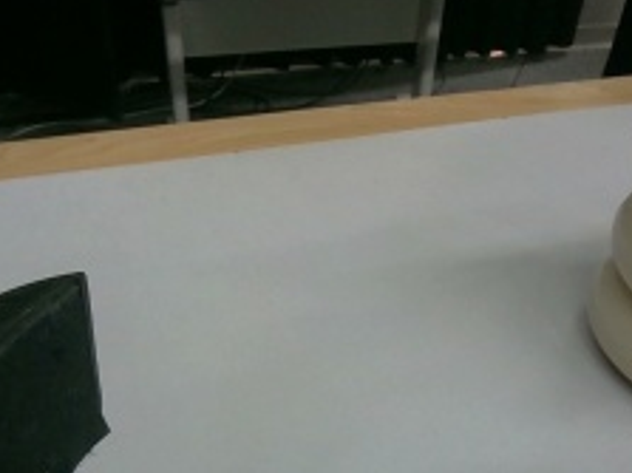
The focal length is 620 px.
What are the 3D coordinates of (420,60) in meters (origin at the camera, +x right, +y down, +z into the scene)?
(0.315, -0.524, 1.865)

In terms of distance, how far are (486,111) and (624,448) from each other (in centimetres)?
35.2

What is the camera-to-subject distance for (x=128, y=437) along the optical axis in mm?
210

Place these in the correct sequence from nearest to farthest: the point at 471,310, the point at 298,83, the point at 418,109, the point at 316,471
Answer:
1. the point at 316,471
2. the point at 471,310
3. the point at 418,109
4. the point at 298,83

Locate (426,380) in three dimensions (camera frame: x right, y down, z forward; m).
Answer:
(0.043, 0.056, 0.235)

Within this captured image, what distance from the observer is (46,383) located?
71 millimetres

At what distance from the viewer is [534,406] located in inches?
8.87

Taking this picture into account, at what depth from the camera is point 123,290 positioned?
0.908ft

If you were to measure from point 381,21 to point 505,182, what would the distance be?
1.538 m

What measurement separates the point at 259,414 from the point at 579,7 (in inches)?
108.42

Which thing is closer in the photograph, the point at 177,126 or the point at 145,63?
the point at 177,126

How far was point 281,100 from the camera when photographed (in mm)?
2059

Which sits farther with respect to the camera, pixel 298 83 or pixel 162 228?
pixel 298 83

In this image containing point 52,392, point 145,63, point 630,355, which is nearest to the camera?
point 52,392

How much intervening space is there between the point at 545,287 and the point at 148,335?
181 millimetres

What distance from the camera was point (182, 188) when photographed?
1.158 ft

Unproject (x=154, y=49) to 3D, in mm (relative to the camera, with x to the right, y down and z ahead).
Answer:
(-490, -567, 1929)

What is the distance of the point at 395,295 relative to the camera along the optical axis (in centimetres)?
27.8

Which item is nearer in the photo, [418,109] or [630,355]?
[630,355]

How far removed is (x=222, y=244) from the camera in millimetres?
308

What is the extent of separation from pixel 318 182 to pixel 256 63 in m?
1.870

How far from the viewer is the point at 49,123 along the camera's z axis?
1855 mm
